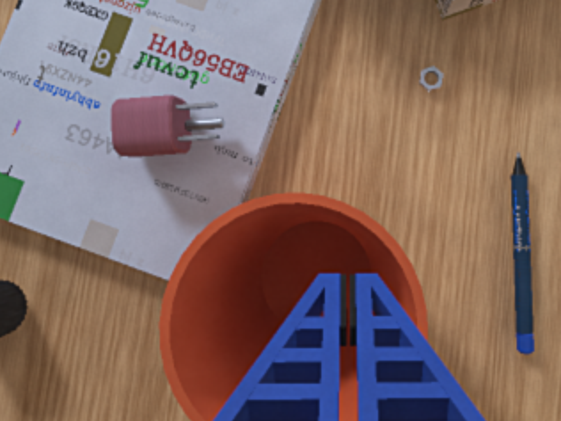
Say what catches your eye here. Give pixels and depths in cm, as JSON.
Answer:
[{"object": "cup", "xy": [261, 288], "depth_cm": 27.9}, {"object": "plug", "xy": [158, 125], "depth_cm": 24.4}, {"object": "book", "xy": [141, 20], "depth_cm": 27.2}, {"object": "nut", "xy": [437, 73], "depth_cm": 26.4}, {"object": "pen", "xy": [522, 258], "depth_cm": 26.1}]

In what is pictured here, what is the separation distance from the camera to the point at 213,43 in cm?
26.8

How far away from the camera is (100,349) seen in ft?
0.968

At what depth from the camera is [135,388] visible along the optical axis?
0.294 metres

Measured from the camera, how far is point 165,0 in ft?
0.885

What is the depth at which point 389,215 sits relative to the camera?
0.275 metres

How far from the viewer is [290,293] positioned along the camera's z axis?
0.279 meters
